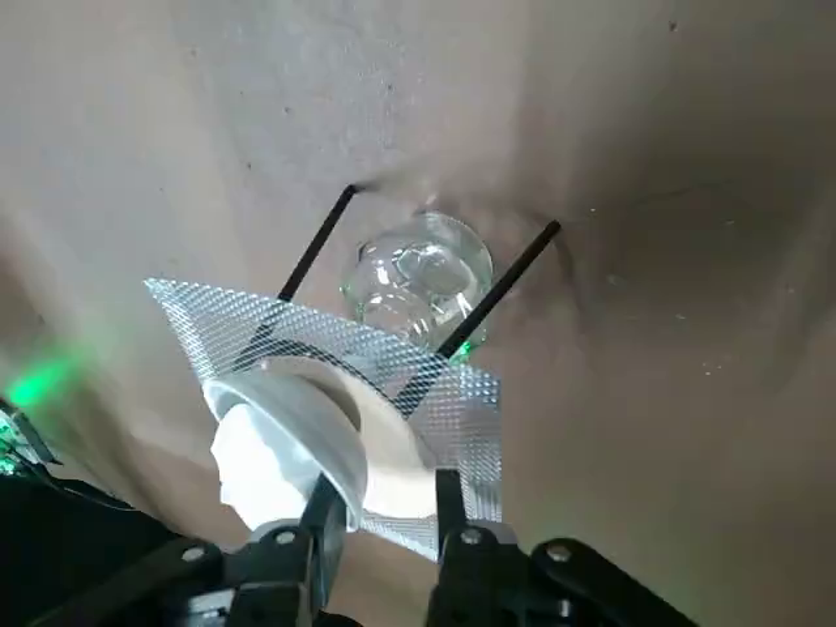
Measure the sideways offset of the crucible at 294,431 from the jaws. Answer in a sentence.
Lining my fingers up with the crucible at 294,431 takes a sideways move of 27 mm left.
